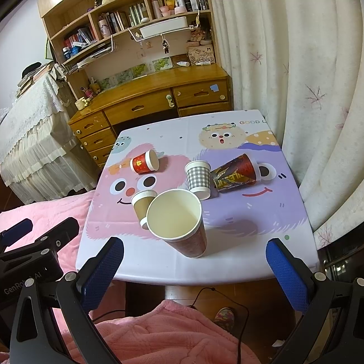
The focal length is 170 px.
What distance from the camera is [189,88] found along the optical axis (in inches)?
39.16

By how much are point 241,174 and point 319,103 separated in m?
0.280

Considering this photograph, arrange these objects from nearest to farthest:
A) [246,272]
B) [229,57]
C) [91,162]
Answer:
[246,272]
[229,57]
[91,162]

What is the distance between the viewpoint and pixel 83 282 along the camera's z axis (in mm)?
65

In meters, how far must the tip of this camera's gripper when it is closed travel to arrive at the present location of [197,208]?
0.145

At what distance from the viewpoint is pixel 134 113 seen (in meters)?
1.123

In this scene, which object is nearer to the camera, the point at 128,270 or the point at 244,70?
the point at 128,270

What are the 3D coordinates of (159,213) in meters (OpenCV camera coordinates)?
(-0.038, 0.052, 0.287)

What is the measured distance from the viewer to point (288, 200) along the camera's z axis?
399 millimetres

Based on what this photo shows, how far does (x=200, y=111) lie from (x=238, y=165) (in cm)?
83.2

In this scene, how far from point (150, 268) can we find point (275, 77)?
0.691 m

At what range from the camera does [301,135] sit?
38.7cm

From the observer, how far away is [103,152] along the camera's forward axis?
1.386m

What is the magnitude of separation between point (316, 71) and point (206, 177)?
1.306ft

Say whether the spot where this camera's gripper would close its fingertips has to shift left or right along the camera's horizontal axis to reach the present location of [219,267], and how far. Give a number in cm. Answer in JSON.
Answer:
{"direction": "right", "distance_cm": 7.3}

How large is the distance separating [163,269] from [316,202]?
409mm

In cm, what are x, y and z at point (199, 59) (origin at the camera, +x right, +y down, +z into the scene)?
(12.6, -104.3, 117.3)

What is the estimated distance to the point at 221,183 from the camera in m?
0.431

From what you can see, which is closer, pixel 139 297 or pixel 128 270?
pixel 128 270

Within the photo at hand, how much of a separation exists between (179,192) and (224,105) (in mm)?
1002

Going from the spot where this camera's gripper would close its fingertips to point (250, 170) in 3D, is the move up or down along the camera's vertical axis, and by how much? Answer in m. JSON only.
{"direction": "up", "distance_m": 0.076}

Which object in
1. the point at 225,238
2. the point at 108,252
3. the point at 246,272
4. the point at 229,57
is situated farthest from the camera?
the point at 229,57

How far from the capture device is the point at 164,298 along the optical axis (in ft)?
2.922

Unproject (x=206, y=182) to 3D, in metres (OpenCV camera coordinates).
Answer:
(0.063, 0.001, 0.440)

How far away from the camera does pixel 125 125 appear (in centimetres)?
120.8

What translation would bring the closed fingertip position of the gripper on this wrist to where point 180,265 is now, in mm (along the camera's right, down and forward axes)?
(-15, 152, 245)

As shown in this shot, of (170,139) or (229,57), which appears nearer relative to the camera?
(170,139)
